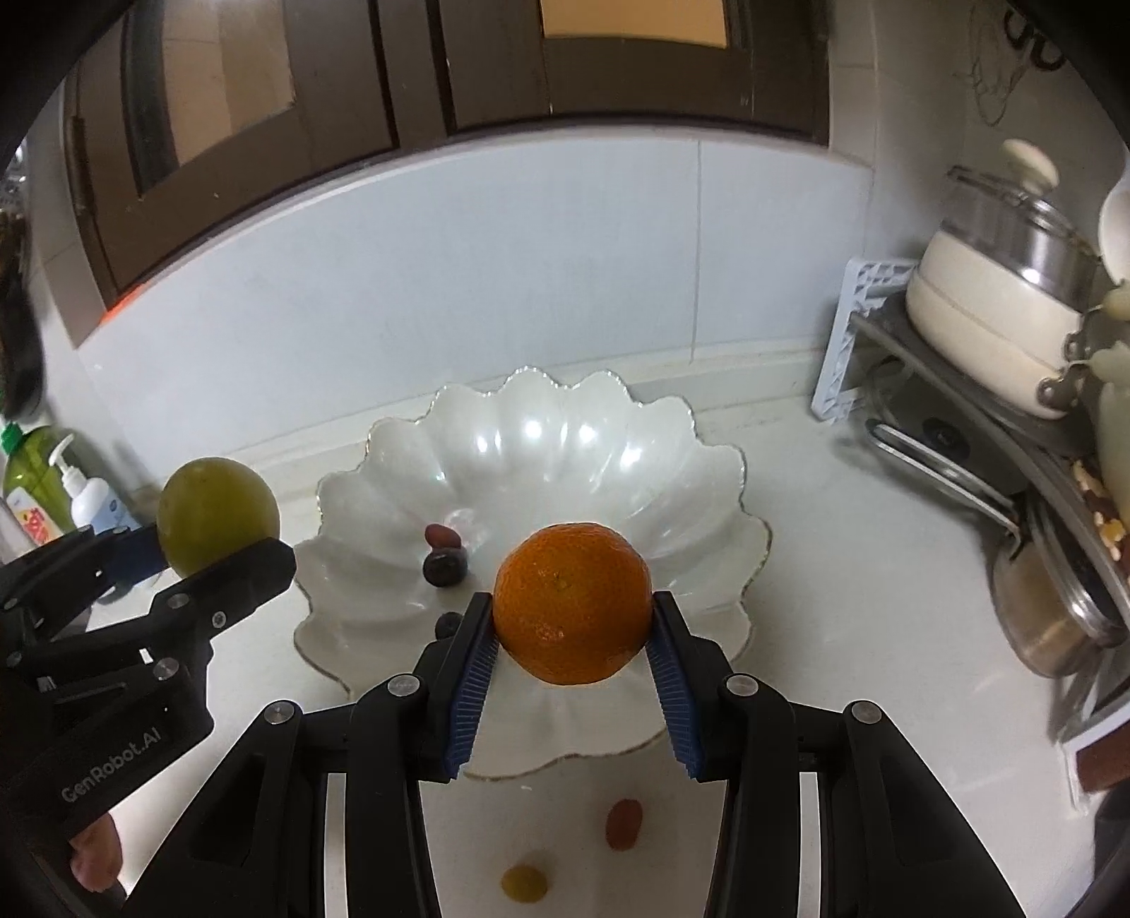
Width of the orange near (574, 587) please. 0.040 meters
What distance is the orange near (574, 587) from the camera at? 0.103 meters
Which is at a greater distance from the camera, the green fruit near (217, 508) or the white scalloped bowl near (523, 457)? the white scalloped bowl
